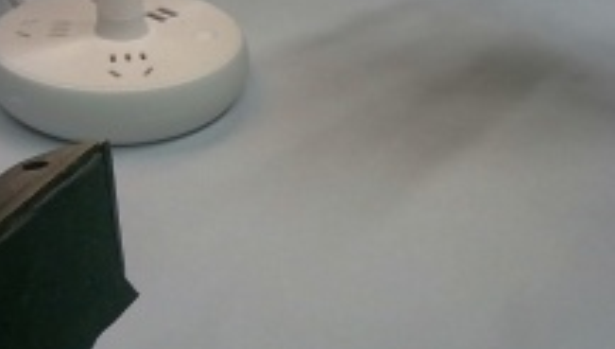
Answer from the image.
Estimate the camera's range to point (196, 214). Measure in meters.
about 0.244 meters
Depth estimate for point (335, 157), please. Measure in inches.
about 11.1 inches
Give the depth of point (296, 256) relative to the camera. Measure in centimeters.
about 23.0 centimeters
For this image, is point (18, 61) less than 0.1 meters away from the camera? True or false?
false
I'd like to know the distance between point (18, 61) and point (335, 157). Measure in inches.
about 5.6 inches
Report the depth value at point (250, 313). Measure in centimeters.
about 20.8 centimeters
